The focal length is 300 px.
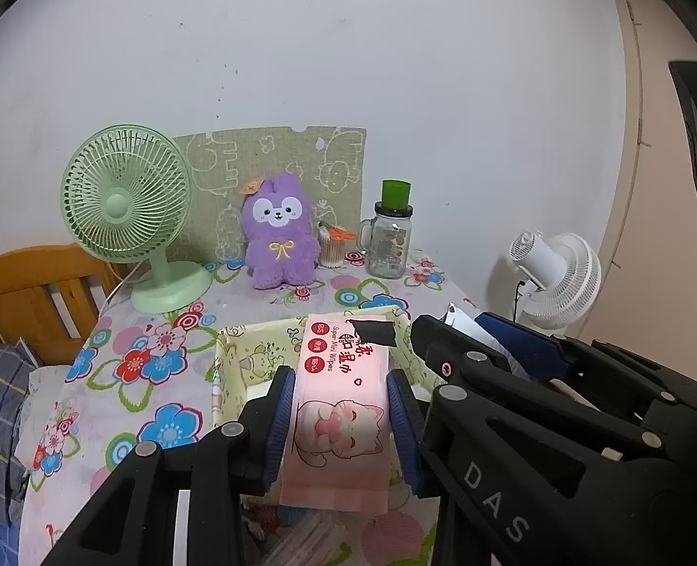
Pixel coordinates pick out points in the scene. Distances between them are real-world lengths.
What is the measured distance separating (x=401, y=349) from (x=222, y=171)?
0.482 m

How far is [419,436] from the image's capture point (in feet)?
0.234

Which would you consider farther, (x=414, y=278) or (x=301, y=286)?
(x=414, y=278)

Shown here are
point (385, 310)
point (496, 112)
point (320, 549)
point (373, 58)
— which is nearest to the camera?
point (320, 549)

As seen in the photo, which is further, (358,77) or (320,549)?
(358,77)

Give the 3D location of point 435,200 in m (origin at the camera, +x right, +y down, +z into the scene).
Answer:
(0.212, -0.202, 0.677)

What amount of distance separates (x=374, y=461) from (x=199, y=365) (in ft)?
1.082

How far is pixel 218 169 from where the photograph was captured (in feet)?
1.707

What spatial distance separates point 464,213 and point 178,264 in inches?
27.28

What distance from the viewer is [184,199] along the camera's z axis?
0.366 meters

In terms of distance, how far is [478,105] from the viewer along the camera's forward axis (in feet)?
1.876

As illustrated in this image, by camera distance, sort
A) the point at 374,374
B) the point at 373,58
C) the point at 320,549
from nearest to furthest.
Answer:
the point at 374,374 < the point at 320,549 < the point at 373,58

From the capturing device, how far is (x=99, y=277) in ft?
1.638

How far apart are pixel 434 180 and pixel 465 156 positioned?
0.359 feet

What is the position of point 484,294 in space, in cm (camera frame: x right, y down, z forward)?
(43.7, 3.3, 87.7)

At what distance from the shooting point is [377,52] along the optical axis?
18.52 inches

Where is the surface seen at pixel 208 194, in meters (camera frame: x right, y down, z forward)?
(-0.286, -0.185, 0.539)

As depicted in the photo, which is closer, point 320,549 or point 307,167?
point 320,549

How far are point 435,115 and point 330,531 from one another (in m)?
0.737

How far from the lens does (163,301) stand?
0.442 metres

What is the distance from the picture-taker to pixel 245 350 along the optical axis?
281mm

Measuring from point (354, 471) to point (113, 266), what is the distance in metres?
0.670

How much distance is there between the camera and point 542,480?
3.4 cm
